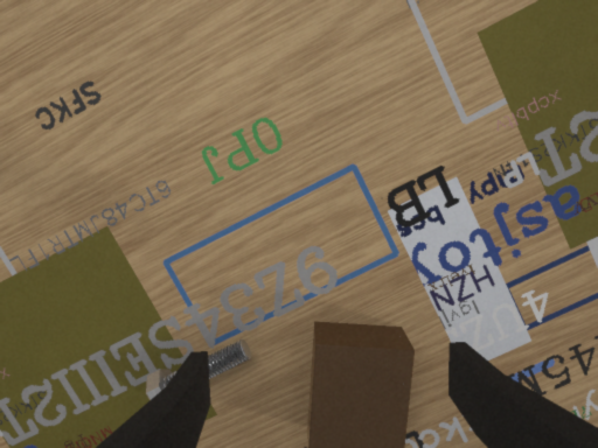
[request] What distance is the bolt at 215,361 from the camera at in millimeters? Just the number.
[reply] 195
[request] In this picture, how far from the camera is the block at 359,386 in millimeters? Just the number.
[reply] 180
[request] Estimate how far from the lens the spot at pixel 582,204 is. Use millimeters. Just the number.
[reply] 193
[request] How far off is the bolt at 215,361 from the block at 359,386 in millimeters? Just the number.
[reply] 63
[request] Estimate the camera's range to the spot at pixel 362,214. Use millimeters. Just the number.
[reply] 195
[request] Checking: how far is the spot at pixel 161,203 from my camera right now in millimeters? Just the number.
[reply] 196
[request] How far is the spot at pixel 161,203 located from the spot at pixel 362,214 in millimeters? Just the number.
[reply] 89
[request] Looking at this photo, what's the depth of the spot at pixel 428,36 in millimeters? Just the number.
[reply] 183
